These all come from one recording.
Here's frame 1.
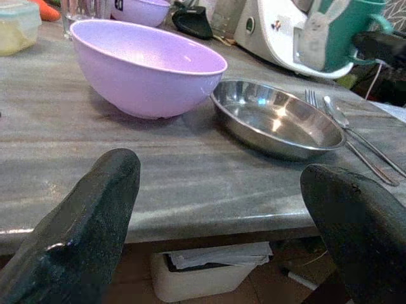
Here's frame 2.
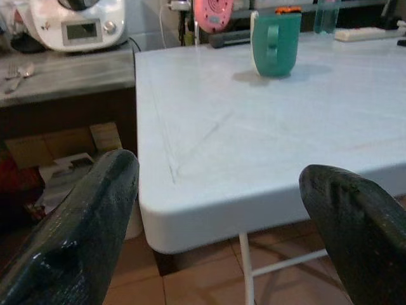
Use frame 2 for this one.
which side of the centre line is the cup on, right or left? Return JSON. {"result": "right"}
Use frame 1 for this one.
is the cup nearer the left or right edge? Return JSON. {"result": "left"}
